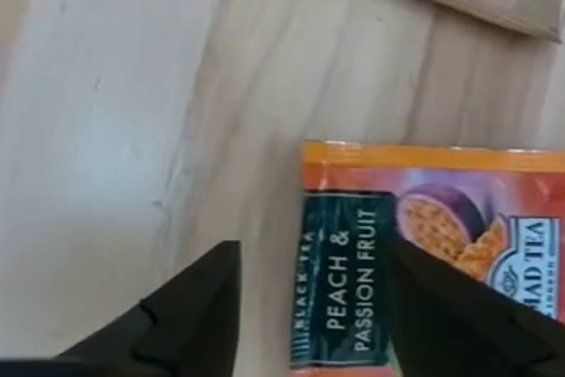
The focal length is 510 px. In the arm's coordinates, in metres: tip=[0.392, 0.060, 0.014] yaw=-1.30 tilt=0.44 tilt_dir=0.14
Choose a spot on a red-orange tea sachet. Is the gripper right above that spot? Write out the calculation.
Red-orange tea sachet: at (435, 219)
Going straight down, the gripper lands at: (307, 259)
Error right in the image ≈ 0.032 m
Error up in the image ≈ 0.010 m
Image right, in the arm's axes = (cos(yaw), sin(yaw)) = (cos(-1.30), sin(-1.30)) = (0.267, -0.964)
Image up, in the arm's axes = (-sin(yaw), cos(yaw)) = (0.964, 0.267)
Move = error right × image right + error up × image up = 0.032 × (0.267, -0.964) + 0.010 × (0.964, 0.267) = (0.018, -0.028) m
New position = tip + move = (0.392, 0.060) + (0.018, -0.028) = (0.410, 0.032) m
Distance to move = √(0.018² + (-0.028)²) = 0.033 m
Lined up (within 0.02 m)? 0.033 ≥ 0.02, so no
